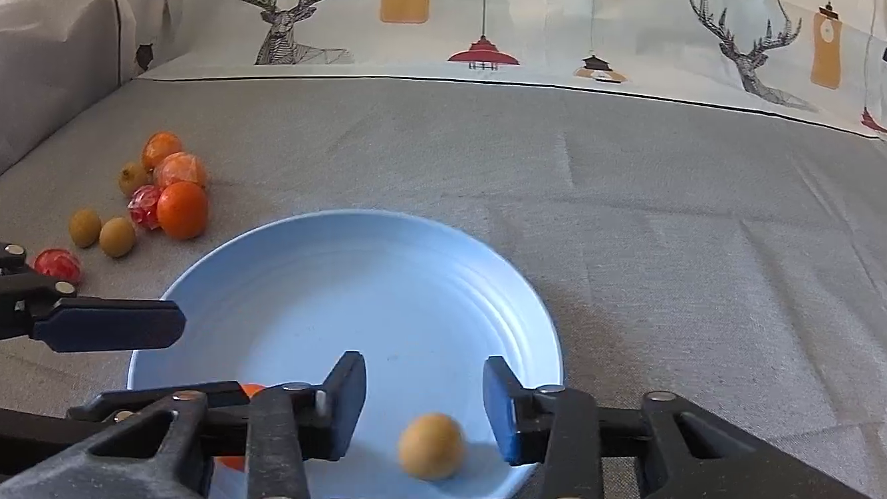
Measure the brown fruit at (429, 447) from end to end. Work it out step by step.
Actual size ≈ 2.6 cm
Edges: (397, 447), (464, 447)
Apparent size = 464 − 397 = 67 px
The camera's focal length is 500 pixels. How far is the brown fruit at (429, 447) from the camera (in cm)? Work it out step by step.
Distance = focal length × actual size / apparent size = 500 × 2.6 / 67 = 19.4 cm
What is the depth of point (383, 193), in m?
0.351
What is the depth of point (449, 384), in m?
0.226
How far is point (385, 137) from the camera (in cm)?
41.1
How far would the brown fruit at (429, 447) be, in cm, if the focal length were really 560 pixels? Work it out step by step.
Distance = focal length × actual size / apparent size = 560 × 2.6 / 67 = 21.7 cm
